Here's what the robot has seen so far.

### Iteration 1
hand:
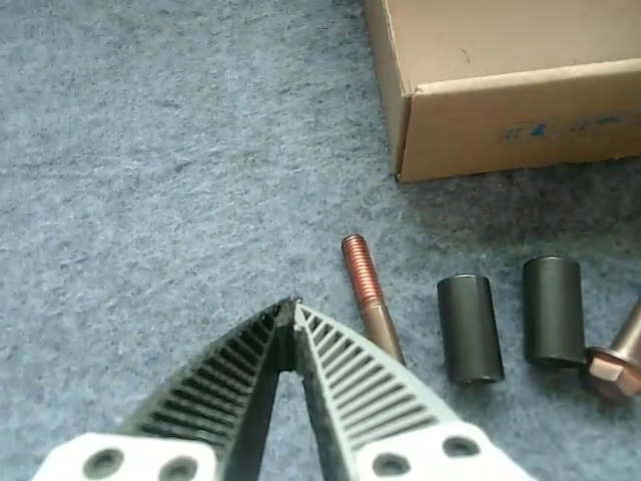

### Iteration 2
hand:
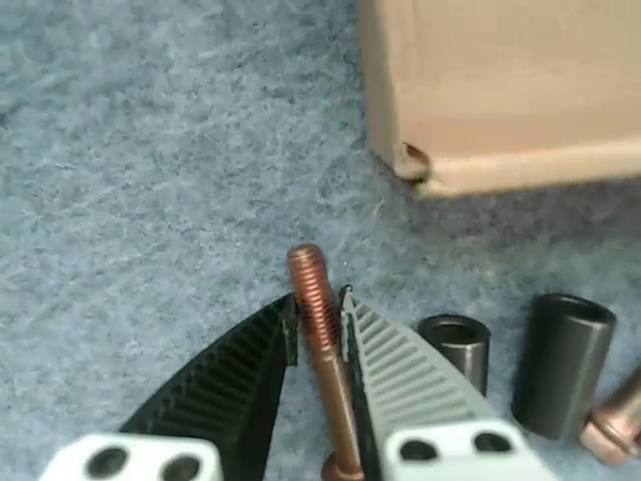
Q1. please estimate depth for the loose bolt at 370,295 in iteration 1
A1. Looks like 0.160 m.

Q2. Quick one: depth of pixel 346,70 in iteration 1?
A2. Pixel 346,70 in iteration 1 sits about 0.210 m away.

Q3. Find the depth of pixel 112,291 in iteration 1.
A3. Roughly 0.179 m.

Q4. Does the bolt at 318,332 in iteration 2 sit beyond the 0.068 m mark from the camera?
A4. Yes.

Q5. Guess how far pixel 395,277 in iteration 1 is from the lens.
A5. The camera is 0.170 m from pixel 395,277 in iteration 1.

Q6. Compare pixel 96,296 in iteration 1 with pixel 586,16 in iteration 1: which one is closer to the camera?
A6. Pixel 96,296 in iteration 1 sits closer.

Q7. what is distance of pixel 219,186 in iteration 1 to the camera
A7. 0.193 m or so.

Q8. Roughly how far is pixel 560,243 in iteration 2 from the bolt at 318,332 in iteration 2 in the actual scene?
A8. About 0.067 m apart.

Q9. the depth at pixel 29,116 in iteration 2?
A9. It's roughly 0.114 m from the lens.

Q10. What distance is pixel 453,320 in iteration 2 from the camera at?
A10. Around 0.121 m.

